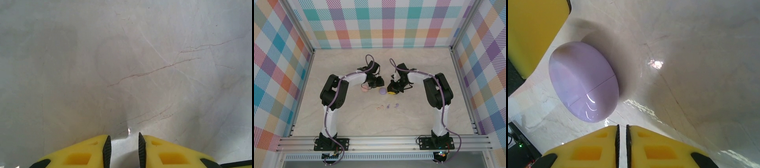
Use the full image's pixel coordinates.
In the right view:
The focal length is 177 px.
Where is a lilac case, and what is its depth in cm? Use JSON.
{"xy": [583, 87], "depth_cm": 8.7}
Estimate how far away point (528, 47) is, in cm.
6.4
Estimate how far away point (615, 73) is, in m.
0.098
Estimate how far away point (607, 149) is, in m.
0.065
